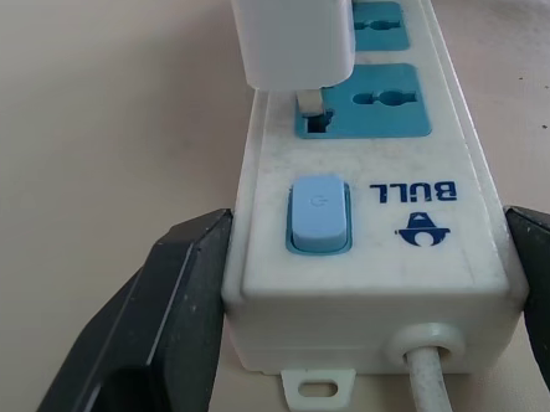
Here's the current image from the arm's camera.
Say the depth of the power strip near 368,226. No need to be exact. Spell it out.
Ninety-eight millimetres.

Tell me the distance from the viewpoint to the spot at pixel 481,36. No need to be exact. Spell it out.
One hundred ninety-nine millimetres.

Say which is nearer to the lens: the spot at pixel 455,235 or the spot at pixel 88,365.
The spot at pixel 88,365.

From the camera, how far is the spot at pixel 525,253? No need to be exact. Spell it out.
Eighty-nine millimetres.

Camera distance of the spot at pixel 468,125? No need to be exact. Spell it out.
One hundred eighteen millimetres.

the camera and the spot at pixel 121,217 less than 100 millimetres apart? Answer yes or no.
No.

